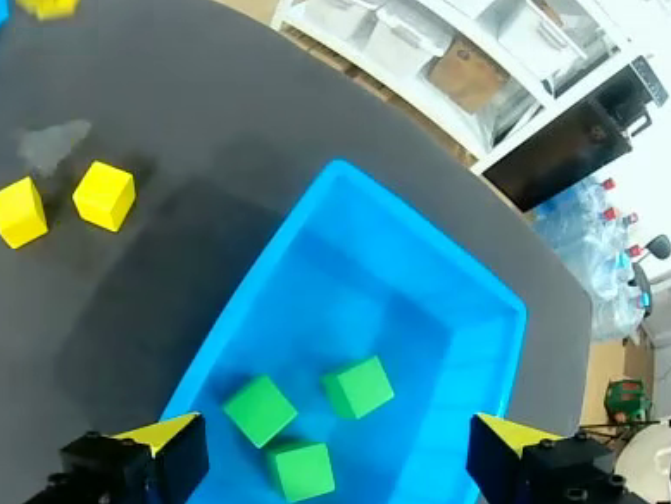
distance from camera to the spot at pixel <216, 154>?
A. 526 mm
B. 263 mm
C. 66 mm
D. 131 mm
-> B.
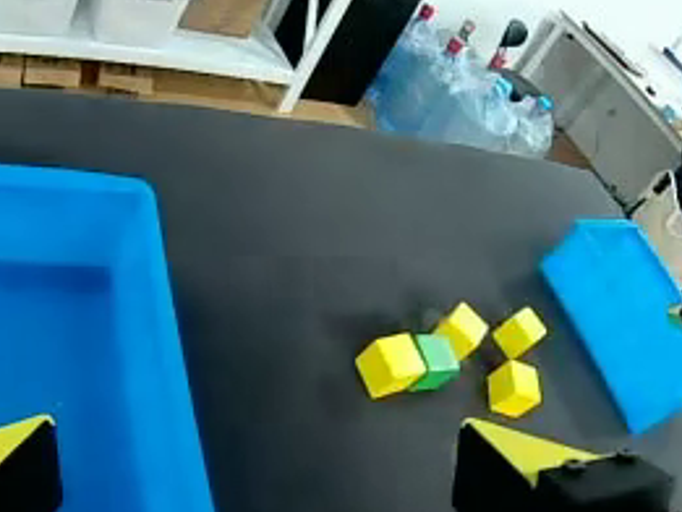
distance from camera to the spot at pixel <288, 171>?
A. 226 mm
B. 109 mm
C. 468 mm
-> C.
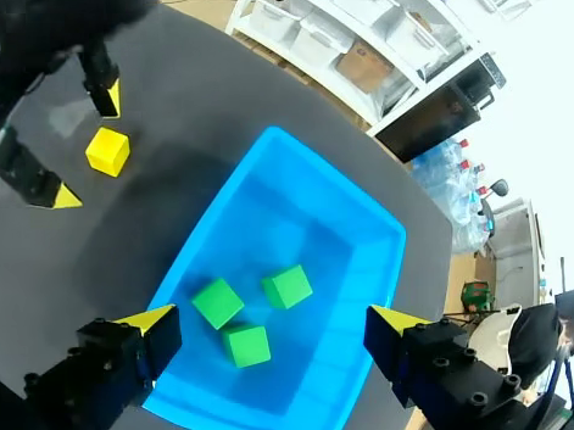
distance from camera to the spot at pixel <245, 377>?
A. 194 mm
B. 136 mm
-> A.
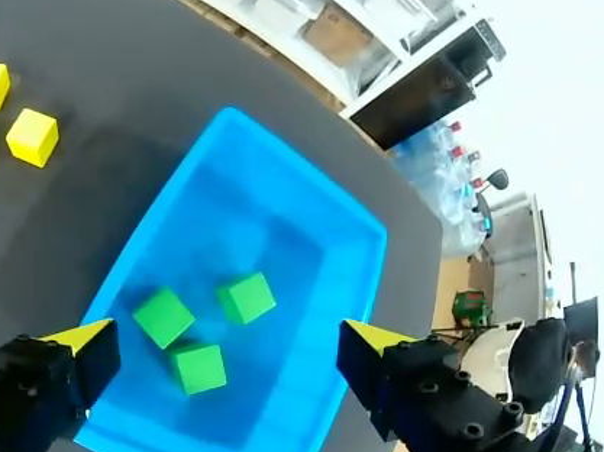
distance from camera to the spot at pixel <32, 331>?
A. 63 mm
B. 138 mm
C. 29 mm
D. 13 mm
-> B.
